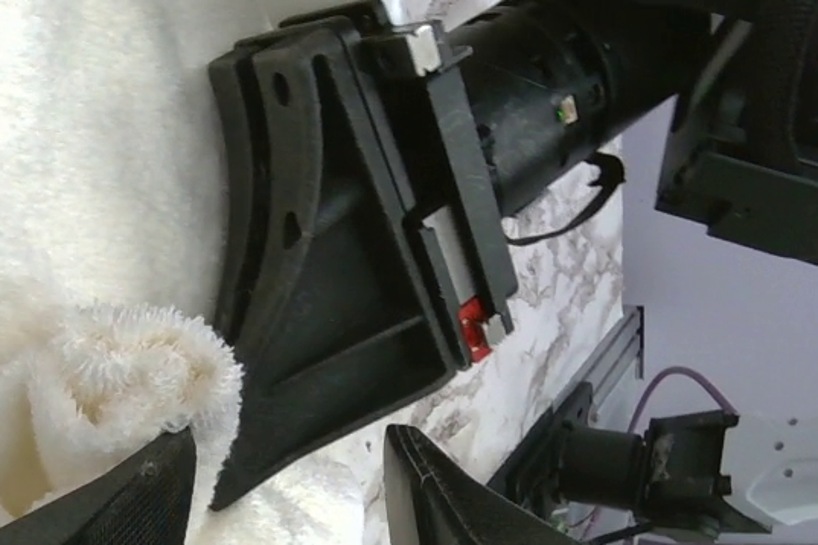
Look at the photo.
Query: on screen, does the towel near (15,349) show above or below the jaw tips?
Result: Above
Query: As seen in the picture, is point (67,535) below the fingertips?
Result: Yes
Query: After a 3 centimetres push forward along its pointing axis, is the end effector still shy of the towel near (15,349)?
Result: No
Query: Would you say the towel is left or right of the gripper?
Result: Left
